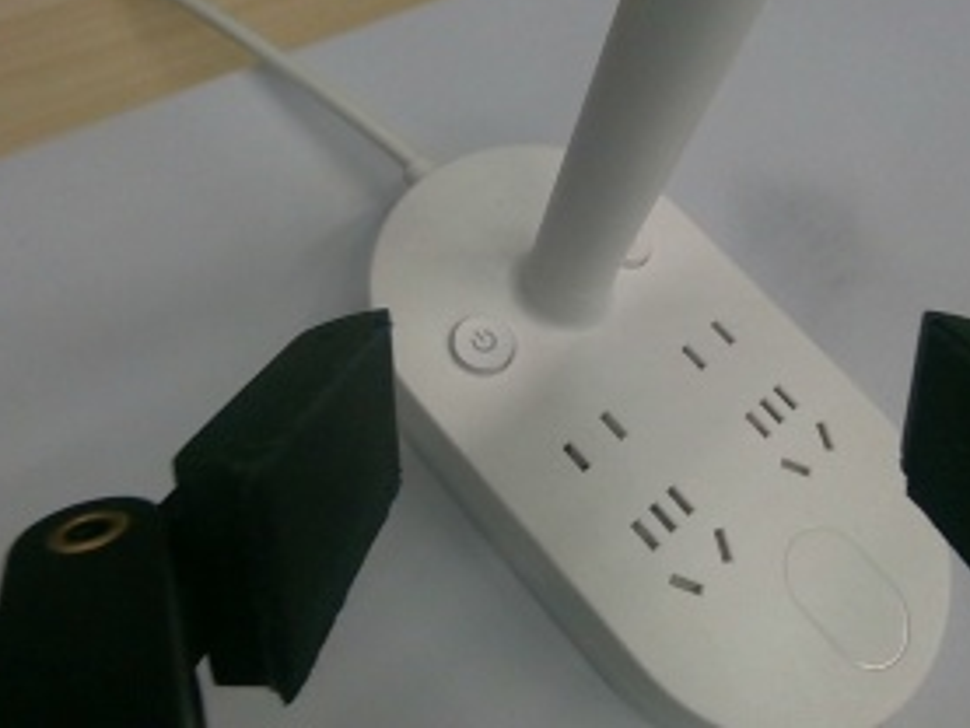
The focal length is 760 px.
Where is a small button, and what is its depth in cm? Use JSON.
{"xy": [485, 341], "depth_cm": 18.8}
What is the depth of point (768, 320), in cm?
21.5
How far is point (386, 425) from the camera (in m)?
0.095
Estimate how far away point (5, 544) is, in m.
0.172
